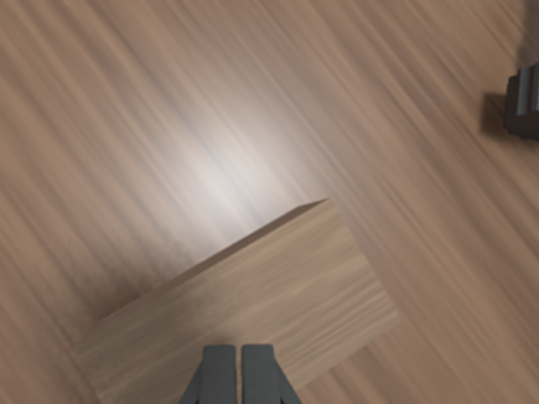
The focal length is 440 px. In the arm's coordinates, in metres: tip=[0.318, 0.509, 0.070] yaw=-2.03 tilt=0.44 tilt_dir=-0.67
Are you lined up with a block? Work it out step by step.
Block: pixel (238, 303)
Where the gripper would land: (225, 338)
Gap right in the image: about 0.004 m
Gap up in the image: about 0.011 m
Image right, in the arm's axes = (cos(yaw), sin(yaw)) = (cos(-2.03), sin(-2.03)) = (-0.443, -0.896)
Image up, in the arm's axes = (-sin(yaw), cos(yaw)) = (0.896, -0.443)
Move = gap right * image right + gap up * image up = 0.004 * (-0.443, -0.896) + 0.011 * (0.896, -0.443) = (0.008, -0.008) m
New position = tip + move = (0.318, 0.509) + (0.008, -0.008) = (0.326, 0.501) m
Distance to move = sqrt(0.008^2 + (-0.008)^2) = 0.011 m
Lined up (within 0.02 m)? 0.011 < 0.02, so yes
